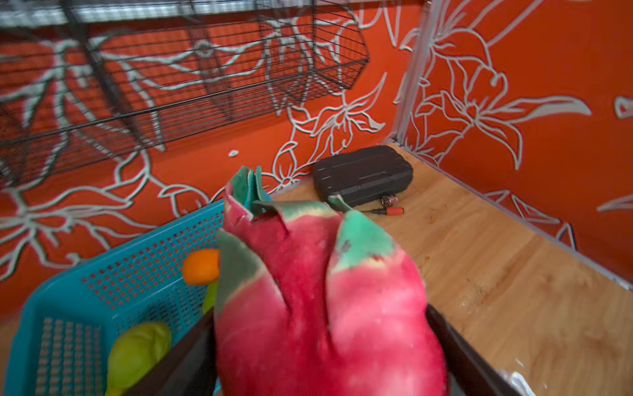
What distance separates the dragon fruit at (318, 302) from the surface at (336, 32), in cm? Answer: 54.7 centimeters
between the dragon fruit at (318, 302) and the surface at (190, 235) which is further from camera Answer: The surface at (190, 235)
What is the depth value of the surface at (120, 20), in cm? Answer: 28.4 centimeters
